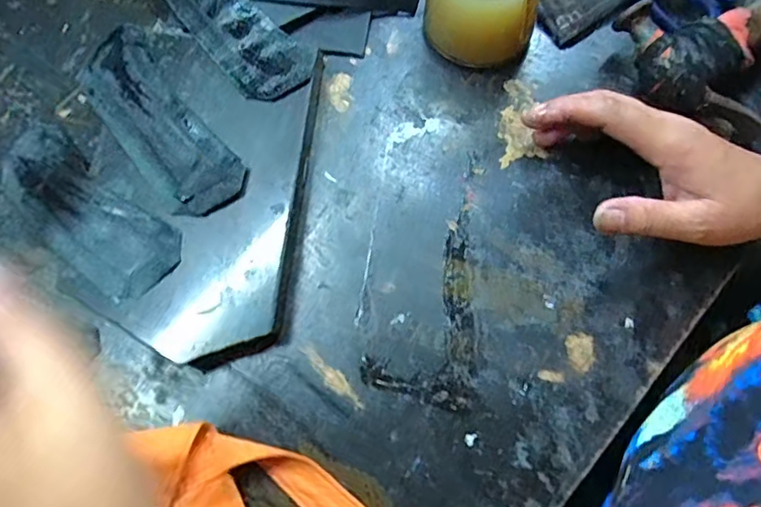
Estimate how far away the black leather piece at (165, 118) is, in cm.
37.2
